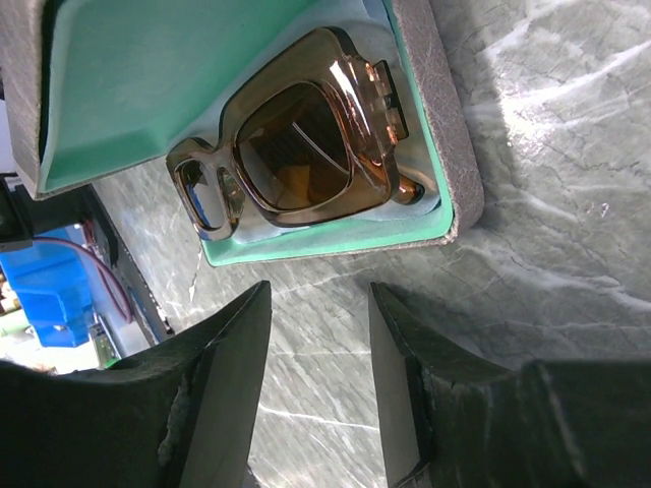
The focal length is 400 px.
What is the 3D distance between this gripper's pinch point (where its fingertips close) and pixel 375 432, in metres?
0.082

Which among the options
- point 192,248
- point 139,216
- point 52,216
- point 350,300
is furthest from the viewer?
point 52,216

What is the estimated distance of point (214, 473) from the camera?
0.270 feet

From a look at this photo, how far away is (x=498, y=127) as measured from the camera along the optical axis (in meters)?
0.097

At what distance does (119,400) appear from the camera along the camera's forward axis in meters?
0.047

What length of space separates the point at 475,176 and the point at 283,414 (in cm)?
21.8

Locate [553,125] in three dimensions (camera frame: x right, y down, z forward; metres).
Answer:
(0.049, -0.026, 0.088)

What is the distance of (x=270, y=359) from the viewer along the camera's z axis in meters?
0.248

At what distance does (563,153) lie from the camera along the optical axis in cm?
8.8

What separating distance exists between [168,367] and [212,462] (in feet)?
0.078

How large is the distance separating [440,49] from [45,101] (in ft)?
0.324

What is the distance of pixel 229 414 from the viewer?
9.1 centimetres

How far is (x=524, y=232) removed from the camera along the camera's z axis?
10.1 cm

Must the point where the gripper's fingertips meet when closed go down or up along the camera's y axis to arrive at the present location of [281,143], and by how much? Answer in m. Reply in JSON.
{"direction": "up", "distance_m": 0.048}

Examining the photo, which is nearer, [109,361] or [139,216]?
[139,216]

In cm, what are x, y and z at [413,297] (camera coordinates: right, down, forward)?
(2.8, 1.9, 13.8)

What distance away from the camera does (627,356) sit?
0.092m

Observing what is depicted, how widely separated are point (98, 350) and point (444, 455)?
100.8 centimetres

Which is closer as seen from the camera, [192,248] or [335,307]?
[335,307]

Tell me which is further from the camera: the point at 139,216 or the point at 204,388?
the point at 139,216

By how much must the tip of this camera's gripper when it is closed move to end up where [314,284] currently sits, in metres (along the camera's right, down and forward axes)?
(-0.003, 0.001, 0.032)

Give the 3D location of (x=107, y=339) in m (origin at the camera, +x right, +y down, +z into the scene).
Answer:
(-0.479, 0.206, 0.843)

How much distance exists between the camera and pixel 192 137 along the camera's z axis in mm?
165

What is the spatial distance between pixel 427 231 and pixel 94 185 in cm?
47.8

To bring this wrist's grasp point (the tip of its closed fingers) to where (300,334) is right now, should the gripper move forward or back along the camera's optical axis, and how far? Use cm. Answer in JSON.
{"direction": "forward", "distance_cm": 5.8}

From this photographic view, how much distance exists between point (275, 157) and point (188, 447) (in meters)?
0.083

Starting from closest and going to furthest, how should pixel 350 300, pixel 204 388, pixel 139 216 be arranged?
pixel 204 388
pixel 350 300
pixel 139 216
